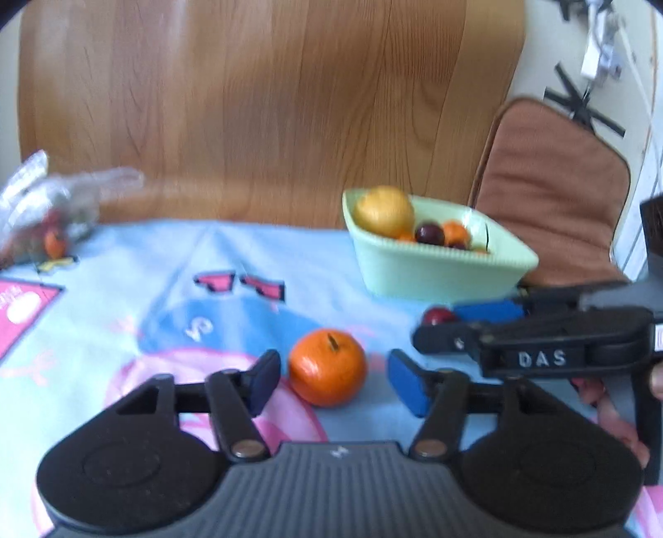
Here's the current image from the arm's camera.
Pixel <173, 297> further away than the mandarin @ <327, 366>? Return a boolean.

True

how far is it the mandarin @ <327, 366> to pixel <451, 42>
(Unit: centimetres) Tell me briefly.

Straight-line distance, the mandarin @ <327, 366> to pixel <451, 42>: 37 cm.

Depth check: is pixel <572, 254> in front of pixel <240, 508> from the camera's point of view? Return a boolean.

False

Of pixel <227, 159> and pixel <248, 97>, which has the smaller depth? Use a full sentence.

Of pixel <248, 97> and pixel <227, 159>, the one nearer the lens is pixel <248, 97>.

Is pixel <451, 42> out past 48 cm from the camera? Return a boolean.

False

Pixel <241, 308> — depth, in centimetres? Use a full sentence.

The distance between the lens and pixel <241, 308> is 21 cm.

